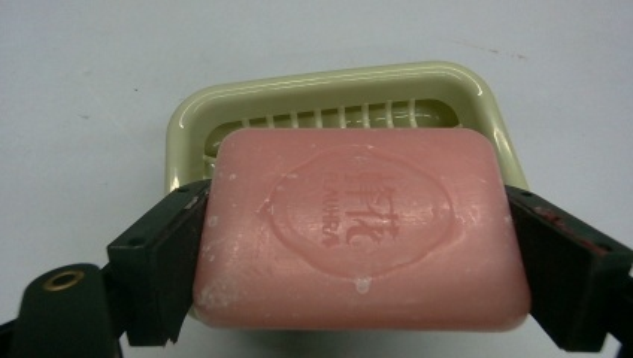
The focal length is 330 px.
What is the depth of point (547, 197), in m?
0.140
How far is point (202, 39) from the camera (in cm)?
17.0
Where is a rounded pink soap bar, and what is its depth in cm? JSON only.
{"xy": [362, 230], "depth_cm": 7.3}
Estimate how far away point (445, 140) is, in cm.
8.5
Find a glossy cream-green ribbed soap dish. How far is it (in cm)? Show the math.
Position in the image: (476, 96)
Opposite edges: (167, 127), (503, 125)
Size in the image = √((503 - 167)² + (127 - 125)²) = 336 px
True size ≈ 12.1 cm
Distance from the camera = focal length × true size / size in the image = 330 × 12.1 / 336 = 11.9 cm
